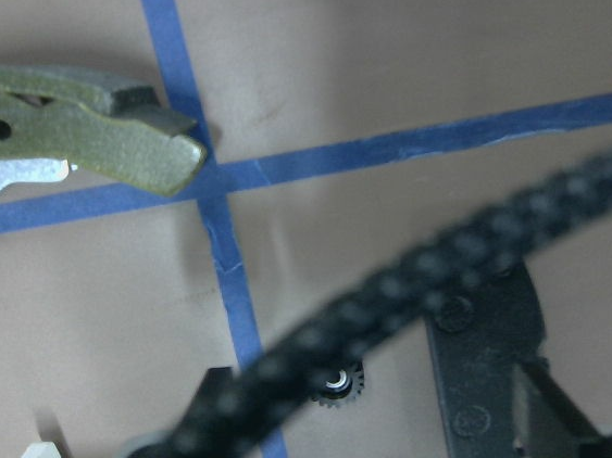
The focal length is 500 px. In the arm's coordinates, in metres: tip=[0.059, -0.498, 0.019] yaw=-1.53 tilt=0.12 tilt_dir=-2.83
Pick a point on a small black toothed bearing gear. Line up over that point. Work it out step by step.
Small black toothed bearing gear: at (342, 390)
Going straight down, the gripper lands at: (364, 343)
Error right in the picture ≈ -0.008 m
Error up in the picture ≈ -0.021 m
Picture right, in the arm's axes = (cos(yaw), sin(yaw)) = (cos(-1.53), sin(-1.53)) = (0.041, -0.999)
Picture up, in the arm's axes = (-sin(yaw), cos(yaw)) = (0.999, 0.041)
Move = error right * picture right + error up * picture up = -0.008 * (0.041, -0.999) + (-0.021) * (0.999, 0.041) = (-0.021, 0.007) m
Goal = tip + move = (0.059, -0.498) + (-0.021, 0.007) = (0.038, -0.491) m
Distance to move = sqrt((-0.021)^2 + 0.007^2) = 0.022 m
Lined up to begin with (within 0.02 m)? 0.022 >= 0.02, so no
